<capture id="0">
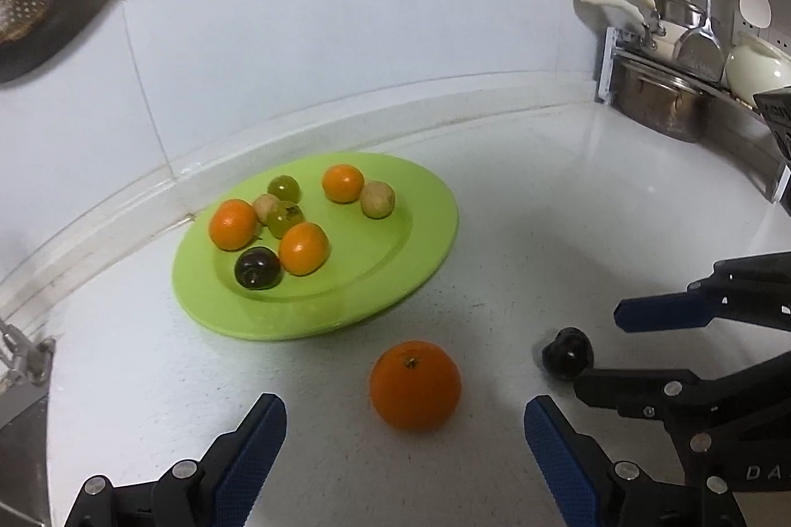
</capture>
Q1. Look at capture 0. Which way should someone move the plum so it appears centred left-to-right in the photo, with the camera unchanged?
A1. left

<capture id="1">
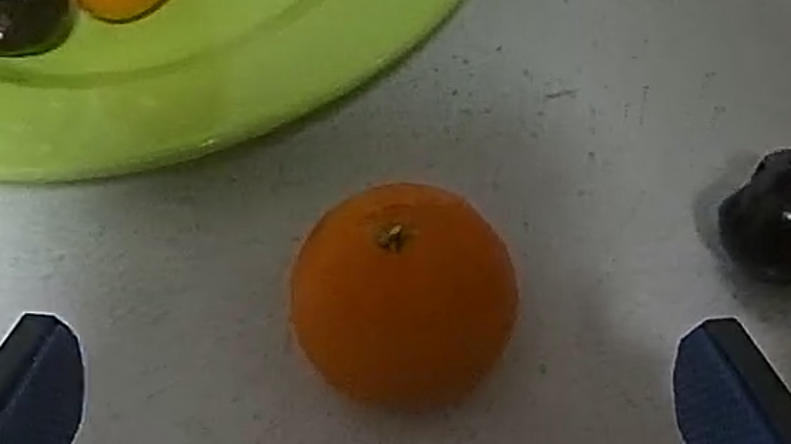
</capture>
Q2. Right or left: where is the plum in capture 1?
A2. right

